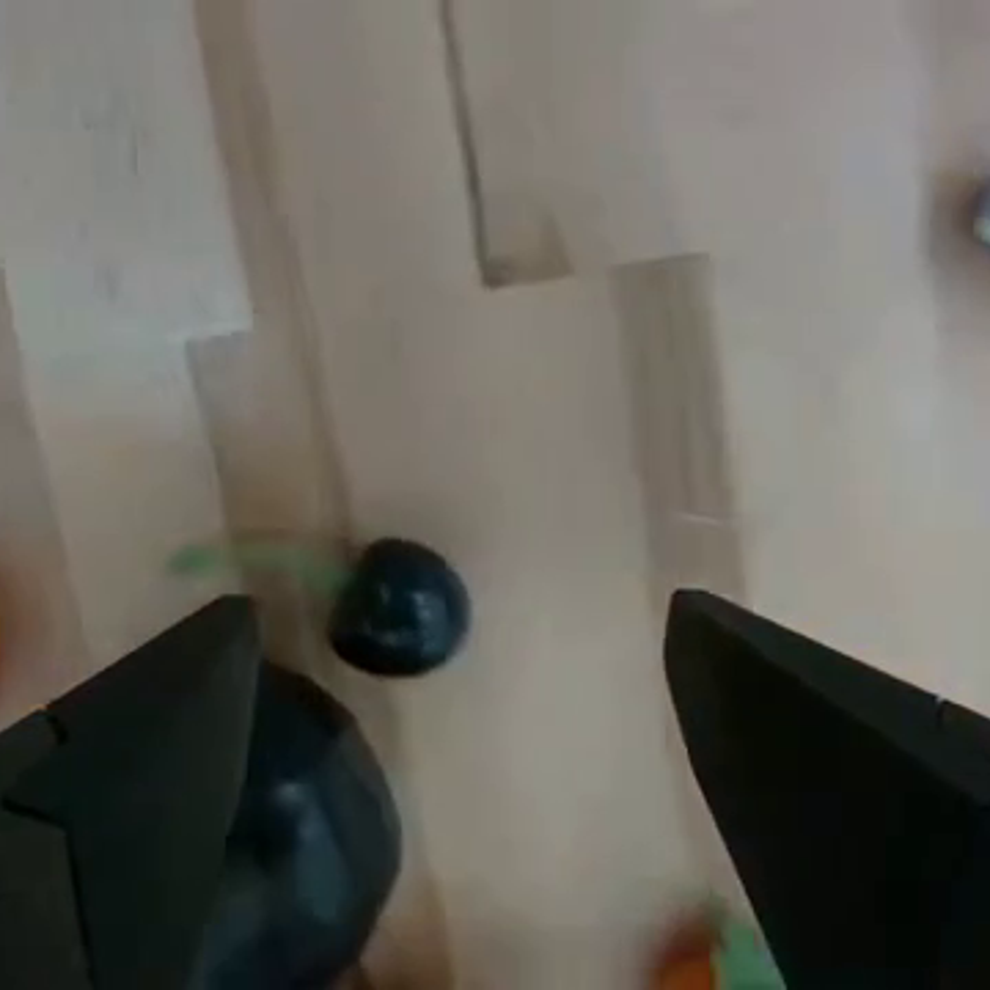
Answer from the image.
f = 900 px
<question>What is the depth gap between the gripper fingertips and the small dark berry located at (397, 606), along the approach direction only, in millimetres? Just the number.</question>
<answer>42</answer>
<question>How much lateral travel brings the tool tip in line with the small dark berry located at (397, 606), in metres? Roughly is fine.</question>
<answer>left: 0.01</answer>
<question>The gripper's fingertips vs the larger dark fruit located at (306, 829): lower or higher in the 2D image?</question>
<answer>Higher</answer>
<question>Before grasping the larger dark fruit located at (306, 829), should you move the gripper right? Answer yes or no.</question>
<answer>No</answer>
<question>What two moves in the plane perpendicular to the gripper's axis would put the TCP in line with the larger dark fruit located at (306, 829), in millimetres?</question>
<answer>left: 25 and down: 46</answer>
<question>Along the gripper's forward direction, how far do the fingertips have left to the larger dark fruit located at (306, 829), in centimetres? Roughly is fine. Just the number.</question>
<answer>2</answer>
